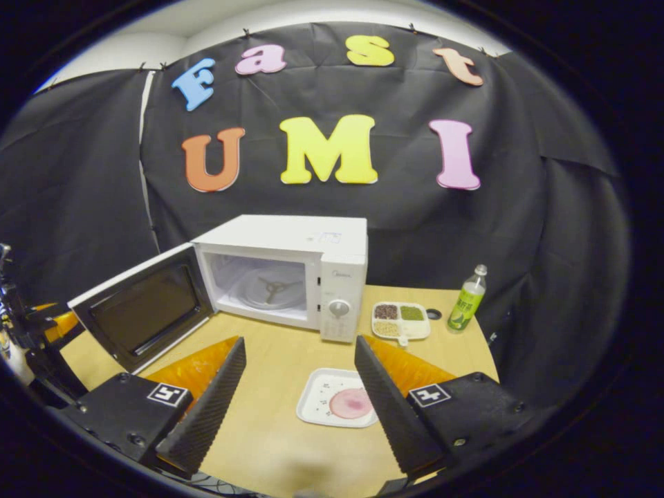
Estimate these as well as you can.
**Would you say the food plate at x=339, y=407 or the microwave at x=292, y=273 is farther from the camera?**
the microwave

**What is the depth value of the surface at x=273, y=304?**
0.56 meters

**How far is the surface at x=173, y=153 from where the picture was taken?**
0.68 meters

